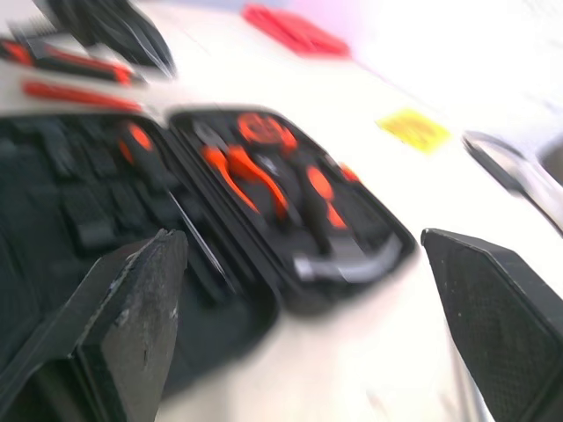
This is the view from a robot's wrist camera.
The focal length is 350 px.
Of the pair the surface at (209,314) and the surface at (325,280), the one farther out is the surface at (325,280).
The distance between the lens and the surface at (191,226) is twenty-five centimetres.
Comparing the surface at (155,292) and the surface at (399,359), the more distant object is the surface at (399,359).
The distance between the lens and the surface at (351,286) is twenty-five centimetres.
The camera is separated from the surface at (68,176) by twenty-five centimetres.
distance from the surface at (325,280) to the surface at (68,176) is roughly twenty centimetres
